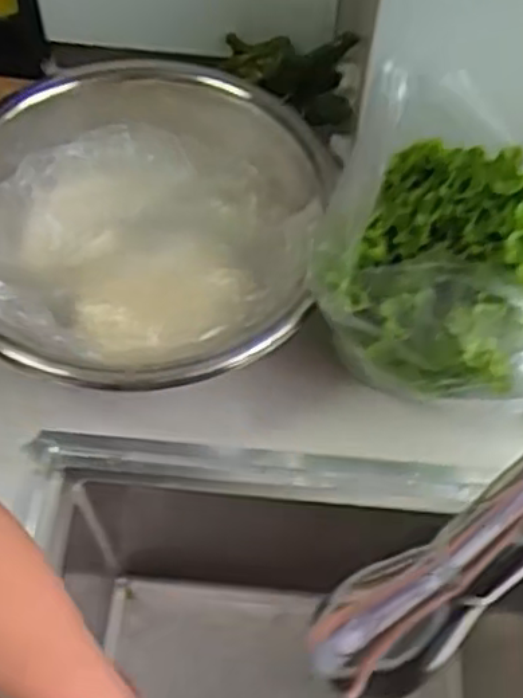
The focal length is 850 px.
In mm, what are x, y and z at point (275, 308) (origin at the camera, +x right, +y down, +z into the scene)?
(10, -30, 623)

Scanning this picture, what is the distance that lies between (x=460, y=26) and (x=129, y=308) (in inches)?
13.80

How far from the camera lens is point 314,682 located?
0.78 m

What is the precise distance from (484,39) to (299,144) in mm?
173

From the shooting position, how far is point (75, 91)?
754 millimetres

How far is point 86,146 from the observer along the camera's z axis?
0.73 m

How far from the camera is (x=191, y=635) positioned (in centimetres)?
80.5

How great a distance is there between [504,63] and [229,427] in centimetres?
38.6

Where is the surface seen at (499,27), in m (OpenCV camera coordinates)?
(0.189, -0.255, 0.669)

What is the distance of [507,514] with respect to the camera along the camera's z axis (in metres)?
0.27

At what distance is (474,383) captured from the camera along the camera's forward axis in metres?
0.59

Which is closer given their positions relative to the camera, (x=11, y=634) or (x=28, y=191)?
(x=11, y=634)

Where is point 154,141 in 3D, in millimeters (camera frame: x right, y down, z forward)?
(-96, -187, 767)

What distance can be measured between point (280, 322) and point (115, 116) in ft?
0.96

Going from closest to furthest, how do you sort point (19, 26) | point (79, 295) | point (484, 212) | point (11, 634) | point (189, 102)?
point (11, 634), point (484, 212), point (79, 295), point (189, 102), point (19, 26)

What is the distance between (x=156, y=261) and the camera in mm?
703

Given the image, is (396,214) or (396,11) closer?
(396,214)

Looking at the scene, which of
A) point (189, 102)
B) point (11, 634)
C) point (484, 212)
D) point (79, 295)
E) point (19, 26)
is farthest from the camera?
point (19, 26)

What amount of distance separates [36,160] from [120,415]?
225 millimetres

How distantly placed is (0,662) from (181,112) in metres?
0.48

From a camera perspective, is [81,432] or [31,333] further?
[81,432]

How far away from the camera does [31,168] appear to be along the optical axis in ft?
2.34

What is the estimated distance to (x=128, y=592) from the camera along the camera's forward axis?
0.82 meters
